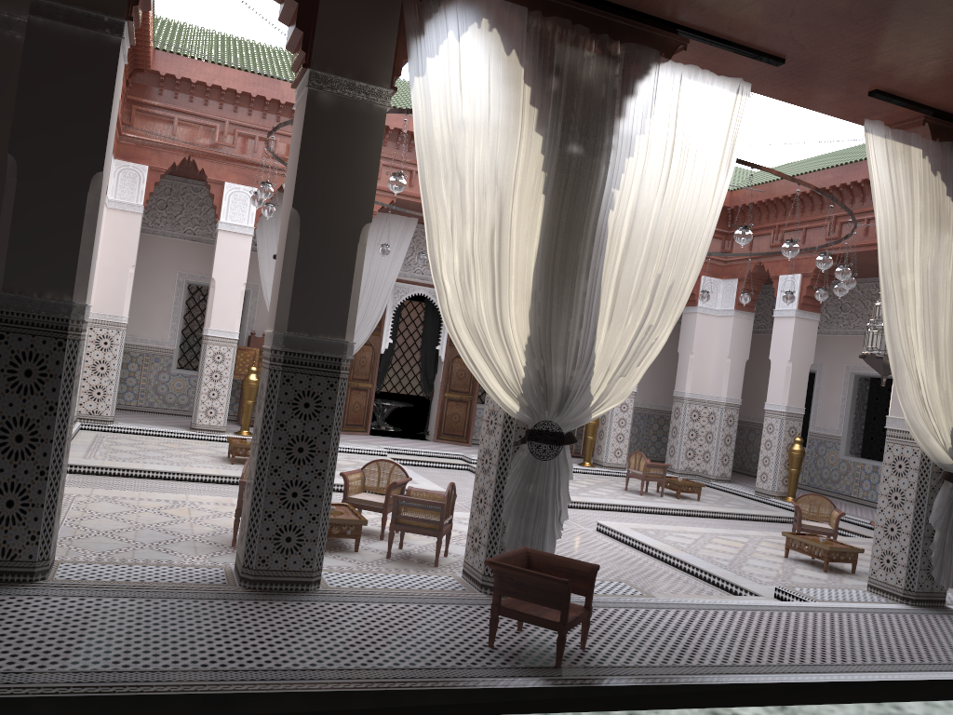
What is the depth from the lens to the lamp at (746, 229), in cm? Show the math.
Opposite edges: (749, 171), (748, 244)
Actual size across the view ≈ 31.5 cm
Apparent size = √((749 − 748)² + (244 − 171)²) = 73 px
Focal length ≈ 830 px
Depth = focal length × actual size ÷ apparent size = 830 × 31.5 ÷ 73 = 358.2 cm
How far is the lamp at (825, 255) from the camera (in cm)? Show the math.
Opposite edges: (830, 202), (830, 267)
Actual size across the view ≈ 30.8 cm
Apparent size = 267 − 202 = 65 px
Depth = focal length × actual size ÷ apparent size = 830 × 30.8 ÷ 65 = 393.3 cm
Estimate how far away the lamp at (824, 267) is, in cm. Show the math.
Opposite edges: (824, 250), (821, 303)
Actual size across the view ≈ 32.7 cm
Apparent size = √((824 − 821)² + (303 − 250)²) = 53 px
Depth = focal length × actual size ÷ apparent size = 830 × 32.7 ÷ 53 = 512.1 cm
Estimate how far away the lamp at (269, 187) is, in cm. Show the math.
Opposite edges: (269, 151), (266, 217)
Actual size across the view ≈ 37.1 cm
Apparent size = √((269 − 266)² + (217 − 151)²) = 66 px
Depth = focal length × actual size ÷ apparent size = 830 × 37.1 ÷ 66 = 466.6 cm
